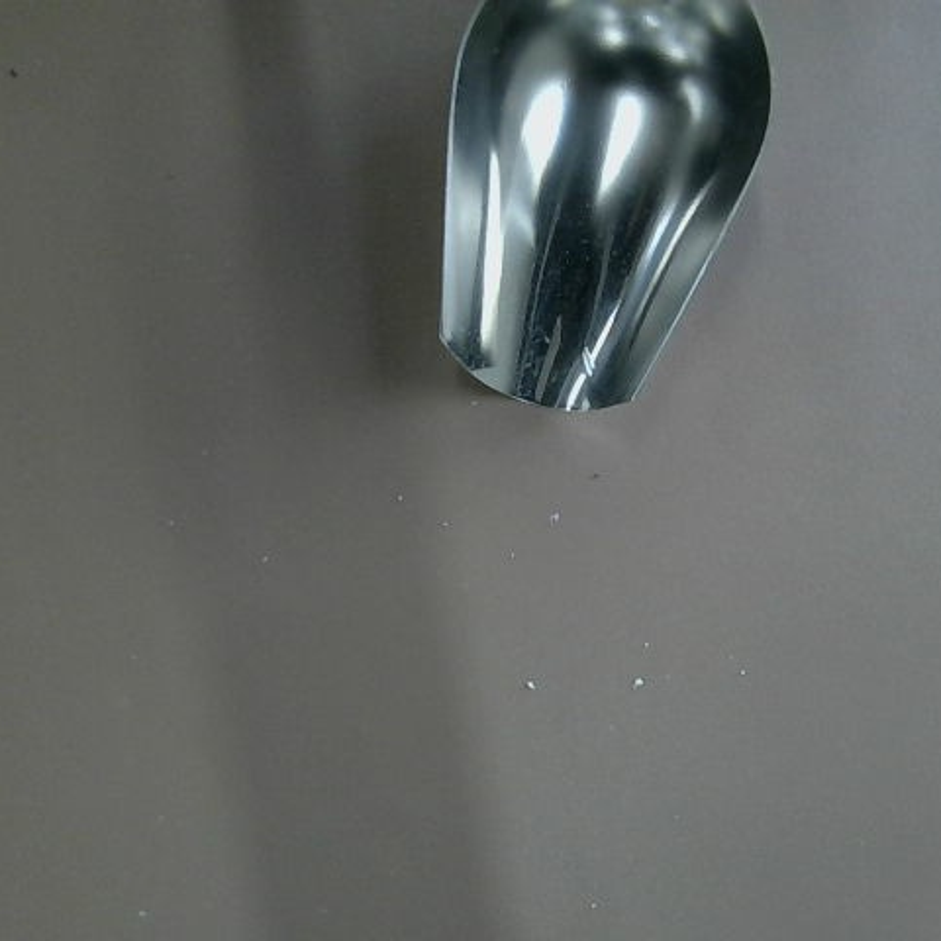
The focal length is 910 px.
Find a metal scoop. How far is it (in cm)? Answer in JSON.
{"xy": [600, 197], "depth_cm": 29.4}
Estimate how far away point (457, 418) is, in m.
0.325
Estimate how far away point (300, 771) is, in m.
0.338
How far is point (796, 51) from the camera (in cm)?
31.2
